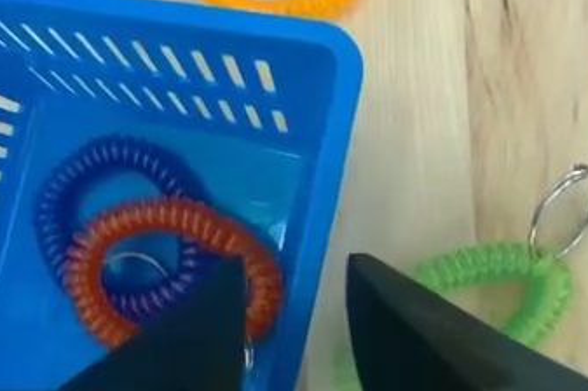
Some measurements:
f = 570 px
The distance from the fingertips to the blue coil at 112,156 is 7.6 centimeters.
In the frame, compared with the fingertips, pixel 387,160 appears higher.
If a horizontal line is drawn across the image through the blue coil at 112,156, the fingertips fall below it.
